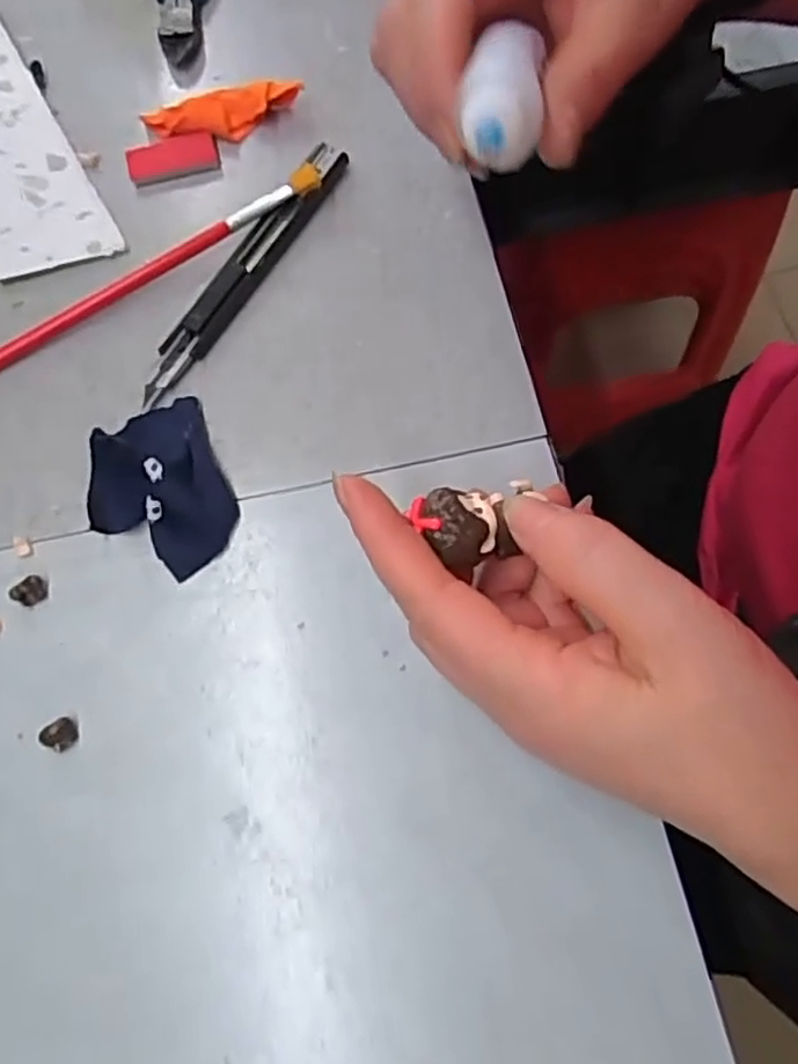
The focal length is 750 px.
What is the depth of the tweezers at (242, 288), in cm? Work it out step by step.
Edges: (334, 153), (142, 404)
Real size across the line of sight ≈ 13.4 cm
Size in pixels = √((334 − 142)² + (404 − 153)²) = 316 px
Distance = focal length × real size / size in pixels = 750 × 13.4 / 316 = 31.8 cm
